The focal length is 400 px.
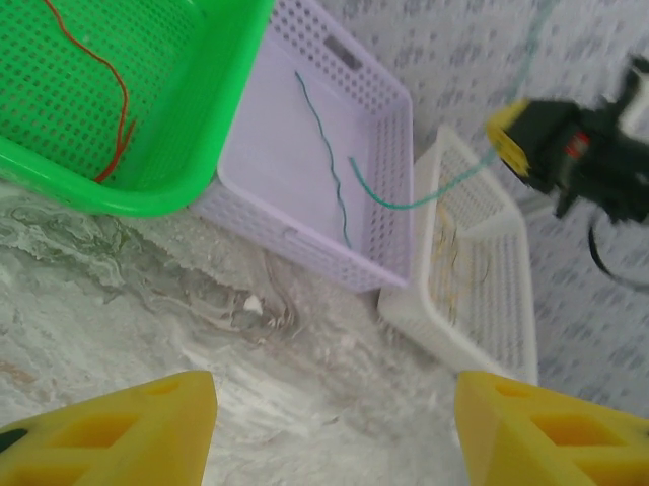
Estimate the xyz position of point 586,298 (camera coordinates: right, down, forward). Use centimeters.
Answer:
(50.2, 10.7, 76.9)

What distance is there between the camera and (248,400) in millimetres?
360

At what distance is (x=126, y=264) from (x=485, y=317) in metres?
0.527

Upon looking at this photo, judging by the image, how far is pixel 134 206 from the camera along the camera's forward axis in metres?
0.247

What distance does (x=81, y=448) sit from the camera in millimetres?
61

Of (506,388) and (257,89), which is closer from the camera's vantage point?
(506,388)

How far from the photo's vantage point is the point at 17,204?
0.287m

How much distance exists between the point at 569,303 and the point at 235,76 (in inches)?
30.08

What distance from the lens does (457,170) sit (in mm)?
675

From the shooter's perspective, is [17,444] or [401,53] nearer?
[17,444]

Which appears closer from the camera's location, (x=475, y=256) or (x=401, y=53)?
(x=401, y=53)

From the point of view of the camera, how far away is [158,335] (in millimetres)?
325

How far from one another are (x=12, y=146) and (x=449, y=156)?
0.586 meters

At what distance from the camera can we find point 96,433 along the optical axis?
72mm

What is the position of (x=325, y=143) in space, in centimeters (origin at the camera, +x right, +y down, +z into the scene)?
(-0.6, -14.1, 56.0)

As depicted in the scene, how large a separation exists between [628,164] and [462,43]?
1.321 ft

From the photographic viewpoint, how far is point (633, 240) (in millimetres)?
746

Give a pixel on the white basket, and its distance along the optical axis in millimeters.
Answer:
(507, 335), 594 millimeters
